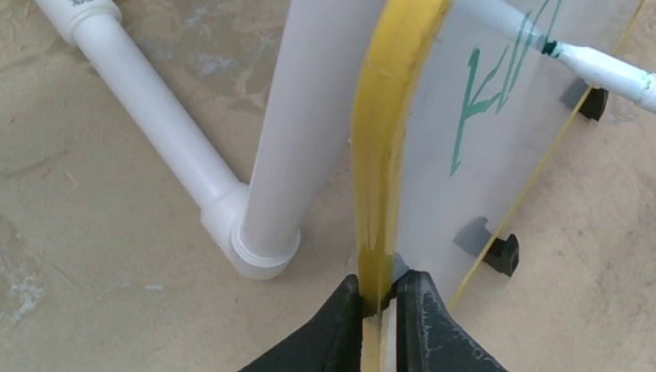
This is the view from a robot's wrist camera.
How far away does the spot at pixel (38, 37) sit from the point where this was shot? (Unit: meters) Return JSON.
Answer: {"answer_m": 0.346}
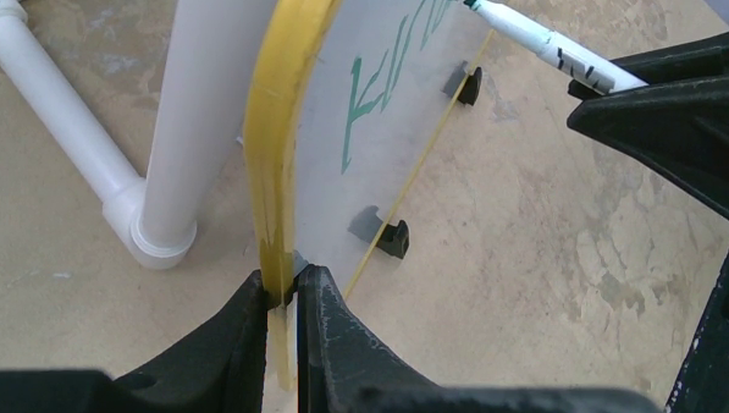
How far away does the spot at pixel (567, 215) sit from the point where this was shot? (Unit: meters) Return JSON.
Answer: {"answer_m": 0.447}
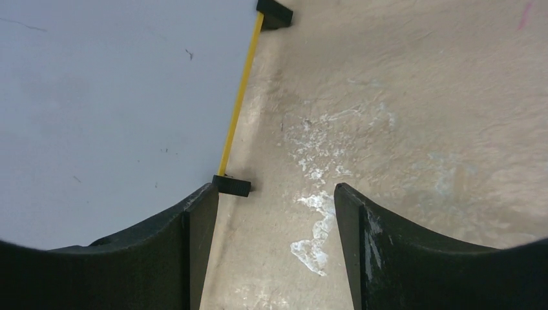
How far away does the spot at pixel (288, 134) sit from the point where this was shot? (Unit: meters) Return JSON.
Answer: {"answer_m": 0.232}
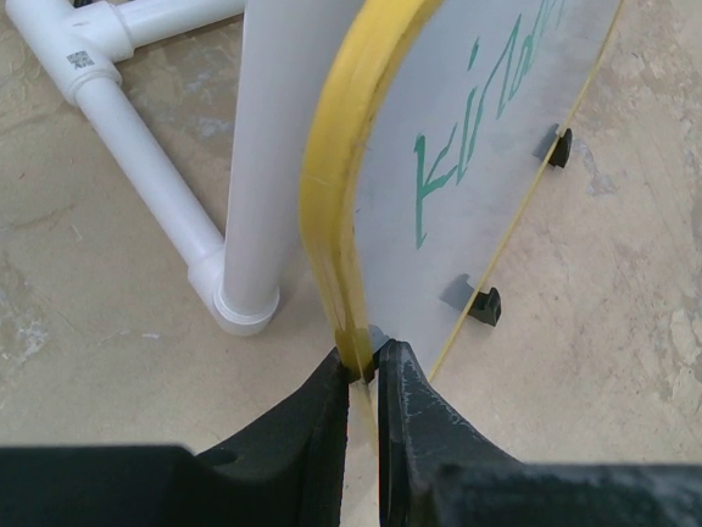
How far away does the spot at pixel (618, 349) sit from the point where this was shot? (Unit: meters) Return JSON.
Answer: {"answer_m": 0.375}
